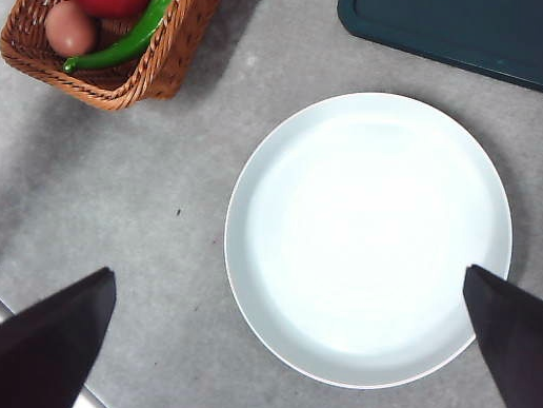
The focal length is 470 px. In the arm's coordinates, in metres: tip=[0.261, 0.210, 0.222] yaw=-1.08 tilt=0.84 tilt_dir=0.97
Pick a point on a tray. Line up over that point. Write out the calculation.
Tray: at (493, 0)
Going straight down, the gripper lands at: (431, 317)
Offset right in the image ≈ 0.060 m
Offset up in the image ≈ 0.201 m
Image right, in the arm's axes = (cos(yaw), sin(yaw)) = (cos(-1.08), sin(-1.08)) = (0.471, -0.882)
Image up, in the arm's axes = (-sin(yaw), cos(yaw)) = (0.882, 0.471)
Move = offset right × image right + offset up × image up = 0.060 × (0.471, -0.882) + 0.201 × (0.882, 0.471) = (0.206, 0.042) m
Target = tip + move = (0.261, 0.210) + (0.206, 0.042) = (0.467, 0.252) m
Distance to move = √(0.206² + 0.042²) = 0.210 m
Already lined up (within 0.02 m)? 0.210 ≥ 0.02, so no
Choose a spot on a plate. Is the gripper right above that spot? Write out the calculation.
Plate: at (366, 237)
Going straight down, the gripper lands at: (431, 317)
Offset right in the image ≈ -0.037 m
Offset up in the image ≈ 0.050 m
Image right, in the arm's axes = (cos(yaw), sin(yaw)) = (cos(-1.08), sin(-1.08)) = (0.471, -0.882)
Image up, in the arm's axes = (-sin(yaw), cos(yaw)) = (0.882, 0.471)
Move = offset right × image right + offset up × image up = -0.037 × (0.471, -0.882) + 0.050 × (0.882, 0.471) = (0.027, 0.056) m
Target = tip + move = (0.261, 0.210) + (0.027, 0.056) = (0.288, 0.266) m
Distance to move = √(0.027² + 0.056²) = 0.062 m
Lined up (within 0.02 m)? 0.062 ≥ 0.02, so no
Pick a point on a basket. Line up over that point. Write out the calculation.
Basket: at (171, 52)
Going straight down, the gripper lands at: (431, 317)
Offset right in the image ≈ -0.175 m
Offset up in the image ≈ 0.200 m
Image right, in the arm's axes = (cos(yaw), sin(yaw)) = (cos(-1.08), sin(-1.08)) = (0.471, -0.882)
Image up, in the arm's axes = (-sin(yaw), cos(yaw)) = (0.882, 0.471)
Move = offset right × image right + offset up × image up = -0.175 × (0.471, -0.882) + 0.200 × (0.882, 0.471) = (0.094, 0.249) m
Target = tip + move = (0.261, 0.210) + (0.094, 0.249) = (0.355, 0.459) m
Distance to move = √(0.094² + 0.249²) = 0.266 m
Already lined up (within 0.02 m)? 0.266 ≥ 0.02, so no
